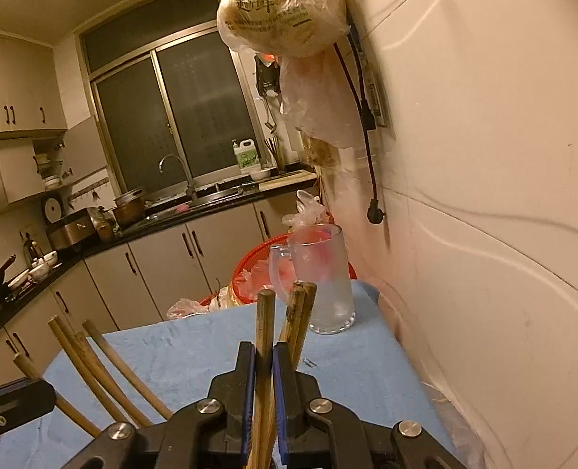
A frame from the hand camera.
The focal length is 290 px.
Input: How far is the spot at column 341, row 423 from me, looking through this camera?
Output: Around 67 mm.
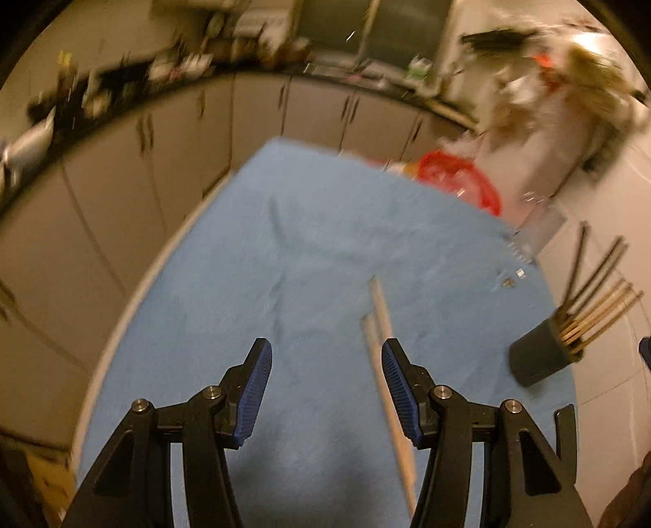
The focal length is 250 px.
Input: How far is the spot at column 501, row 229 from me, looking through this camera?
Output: Around 504 mm.
